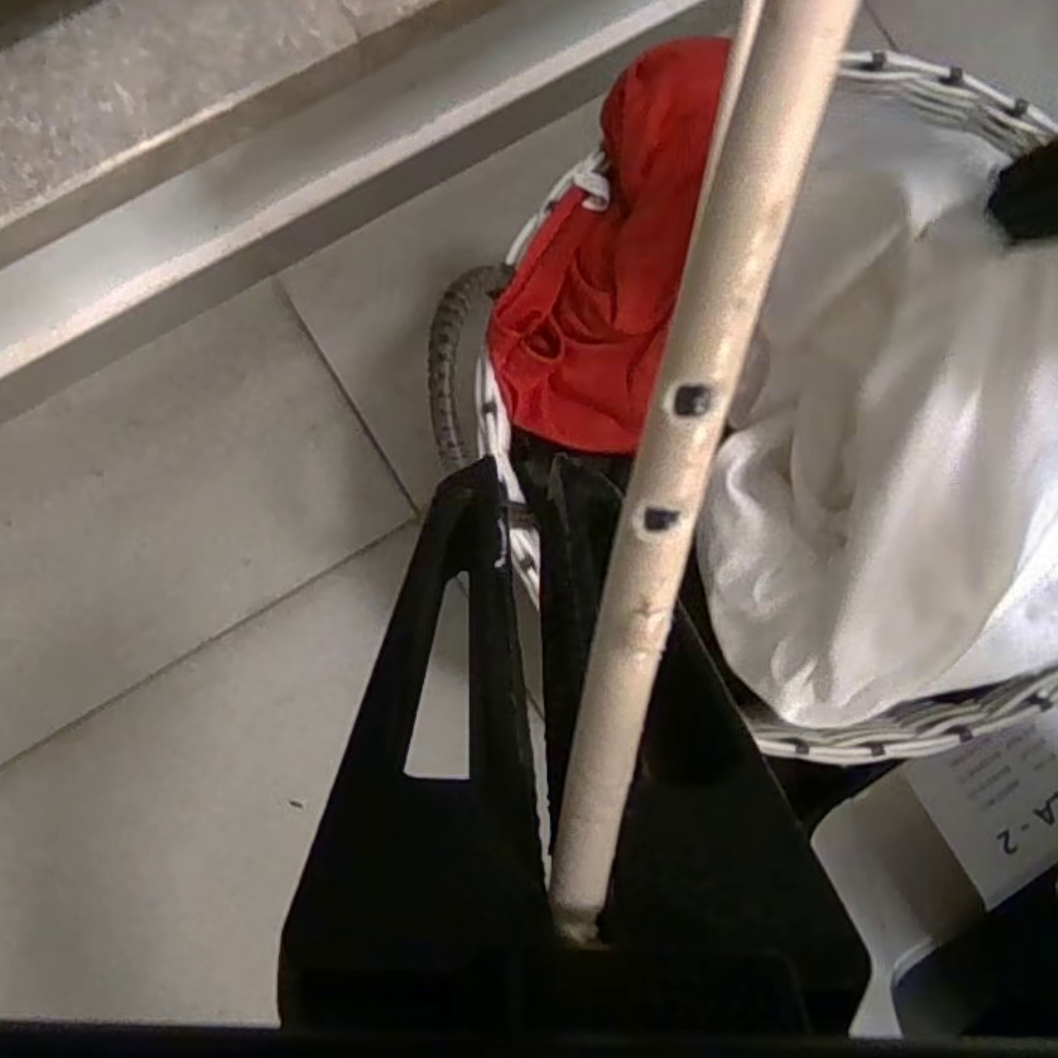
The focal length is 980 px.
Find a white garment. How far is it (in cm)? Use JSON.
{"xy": [950, 423], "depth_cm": 41.8}
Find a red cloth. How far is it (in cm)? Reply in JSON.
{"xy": [577, 325], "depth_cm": 47.8}
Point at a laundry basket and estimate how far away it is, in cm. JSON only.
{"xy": [923, 726], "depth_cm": 47.7}
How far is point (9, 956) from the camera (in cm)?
75.5
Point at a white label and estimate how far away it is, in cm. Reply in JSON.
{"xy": [1016, 797], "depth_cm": 55.4}
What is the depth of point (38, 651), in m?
0.776
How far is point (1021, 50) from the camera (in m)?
0.887
